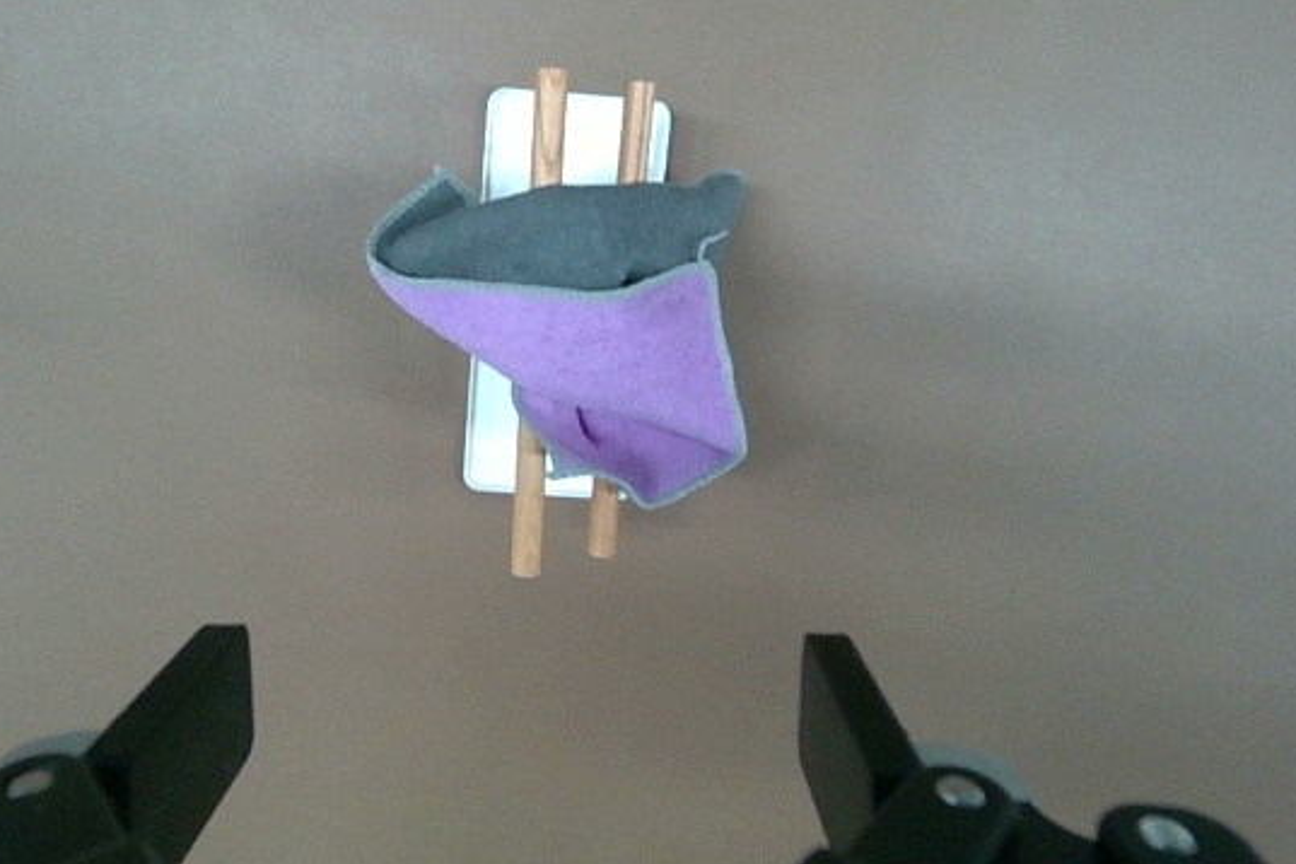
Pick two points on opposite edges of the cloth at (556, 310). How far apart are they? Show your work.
Physical span ≈ 13.0 cm
Opposite edges: (556, 187), (556, 474)
Span in the image = 474 - 187 = 287 px
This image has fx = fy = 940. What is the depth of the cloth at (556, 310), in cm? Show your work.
Distance from the camera = focal length * physical span / span in the image = 940 * 13.0 / 287 = 42.6 cm
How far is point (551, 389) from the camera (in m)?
0.427
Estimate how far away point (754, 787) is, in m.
0.623
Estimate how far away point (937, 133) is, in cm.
56.2
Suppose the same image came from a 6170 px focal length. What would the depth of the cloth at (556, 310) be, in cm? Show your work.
Distance from the camera = focal length * physical span / span in the image = 6170 * 13.0 / 287 = 279.5 cm
